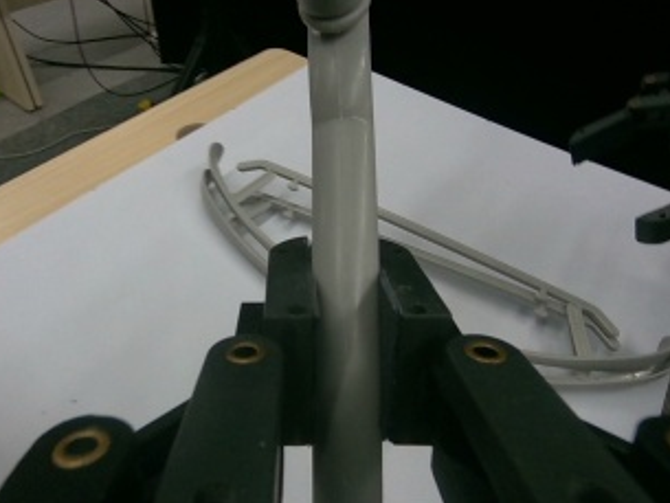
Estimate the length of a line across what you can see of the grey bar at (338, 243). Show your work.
Actual span: about 1.3 cm
Edges: (311, 244), (376, 242)
Apparent span = sqrt((376 - 311)^2 + (244 - 242)^2) = 65 px
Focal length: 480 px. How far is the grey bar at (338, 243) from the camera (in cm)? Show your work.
Distance = focal length * actual span / apparent span = 480 * 1.3 / 65 = 9.6 cm
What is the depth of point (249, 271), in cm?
41.4
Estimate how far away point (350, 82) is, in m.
0.098
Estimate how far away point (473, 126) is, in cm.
58.4
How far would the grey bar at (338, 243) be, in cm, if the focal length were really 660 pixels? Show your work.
Distance = focal length * actual span / apparent span = 660 * 1.3 / 65 = 13.2 cm
